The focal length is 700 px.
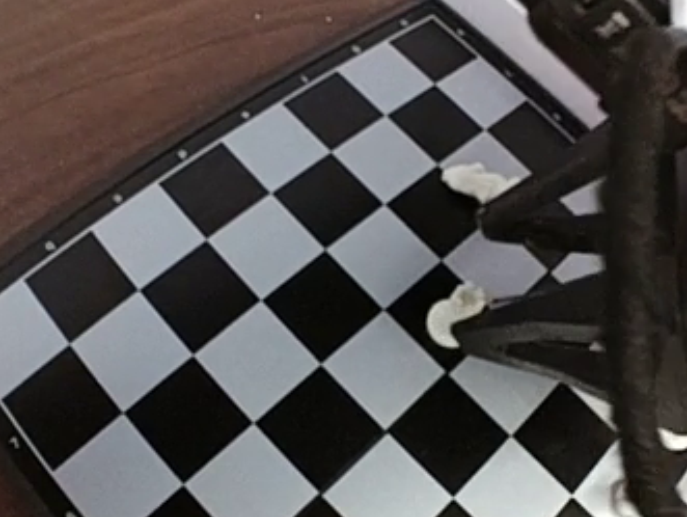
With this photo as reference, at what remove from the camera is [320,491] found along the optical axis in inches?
8.73

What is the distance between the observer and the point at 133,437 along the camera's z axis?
0.726 feet

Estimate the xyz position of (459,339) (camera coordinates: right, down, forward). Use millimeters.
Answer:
(36, 25, 213)

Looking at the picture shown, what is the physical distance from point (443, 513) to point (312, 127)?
0.525ft

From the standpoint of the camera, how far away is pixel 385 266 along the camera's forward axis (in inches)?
10.30

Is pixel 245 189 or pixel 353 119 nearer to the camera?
pixel 245 189

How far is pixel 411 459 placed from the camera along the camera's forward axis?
230 millimetres

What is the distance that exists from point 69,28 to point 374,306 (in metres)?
0.205

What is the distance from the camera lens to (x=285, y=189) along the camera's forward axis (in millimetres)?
271

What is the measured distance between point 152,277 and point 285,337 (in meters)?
0.053

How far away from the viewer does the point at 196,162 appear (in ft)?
0.889

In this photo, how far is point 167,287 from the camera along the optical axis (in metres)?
0.246

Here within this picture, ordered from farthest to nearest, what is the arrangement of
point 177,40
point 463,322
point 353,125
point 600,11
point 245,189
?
point 177,40, point 353,125, point 245,189, point 463,322, point 600,11

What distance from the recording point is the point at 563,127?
0.308m

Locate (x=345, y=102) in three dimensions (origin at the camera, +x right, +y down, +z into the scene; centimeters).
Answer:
(0.0, -6.6, 29.4)

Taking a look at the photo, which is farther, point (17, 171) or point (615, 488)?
point (17, 171)

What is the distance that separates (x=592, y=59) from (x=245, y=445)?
0.533ft

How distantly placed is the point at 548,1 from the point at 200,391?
0.167 meters

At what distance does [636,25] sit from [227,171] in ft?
0.596

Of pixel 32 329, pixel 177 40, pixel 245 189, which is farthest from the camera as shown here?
pixel 177 40

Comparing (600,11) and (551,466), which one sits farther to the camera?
(551,466)

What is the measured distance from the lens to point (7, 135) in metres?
0.284

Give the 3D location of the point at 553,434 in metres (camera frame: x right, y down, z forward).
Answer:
(0.075, 0.064, 0.240)
